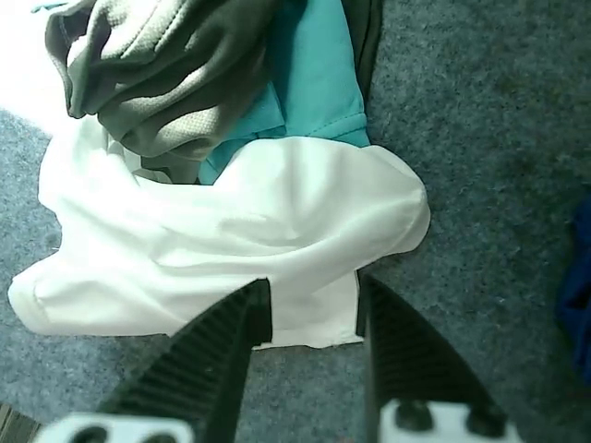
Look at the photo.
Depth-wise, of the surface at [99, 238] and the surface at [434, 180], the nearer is the surface at [99, 238].
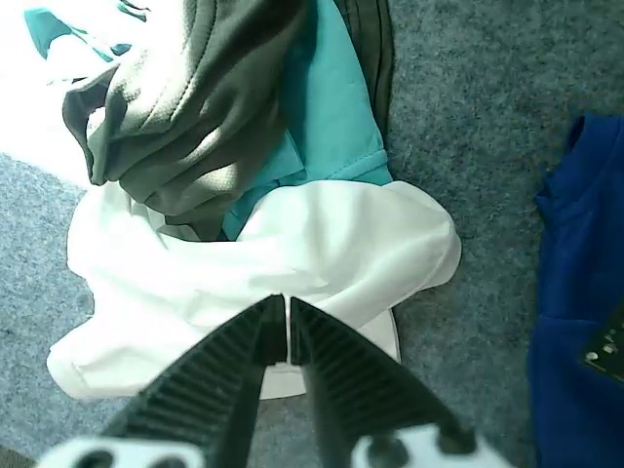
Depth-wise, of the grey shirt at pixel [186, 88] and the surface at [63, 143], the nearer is the grey shirt at pixel [186, 88].
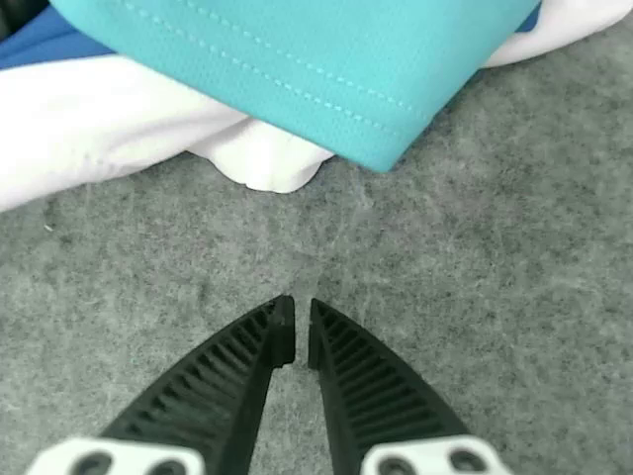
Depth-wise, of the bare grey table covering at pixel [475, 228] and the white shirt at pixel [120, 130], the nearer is the white shirt.
